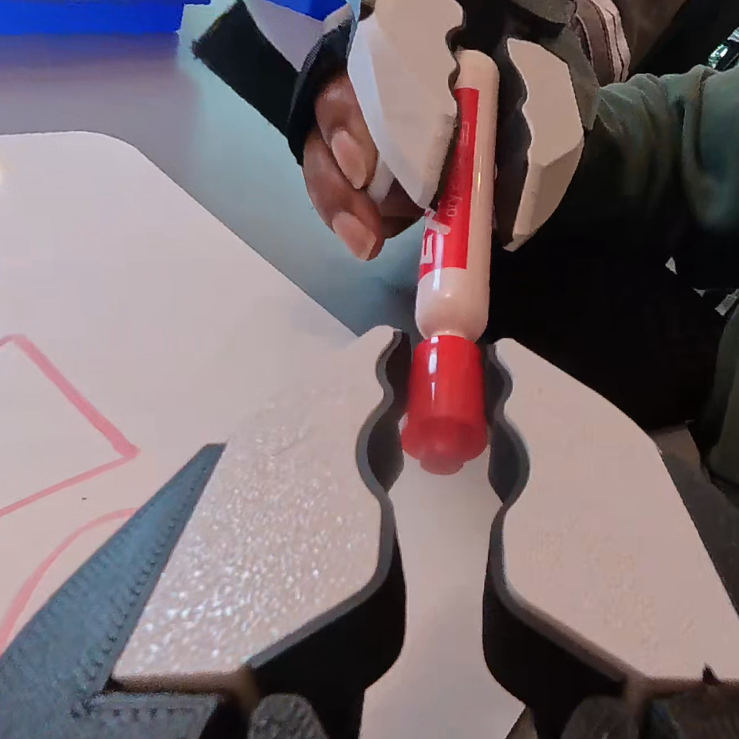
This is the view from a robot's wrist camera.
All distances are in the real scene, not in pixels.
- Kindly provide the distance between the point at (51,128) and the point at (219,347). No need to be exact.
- 17cm
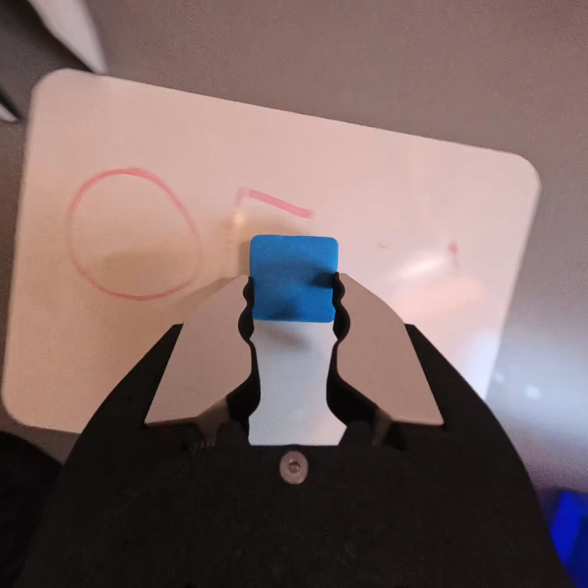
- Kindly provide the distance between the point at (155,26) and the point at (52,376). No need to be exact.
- 23cm
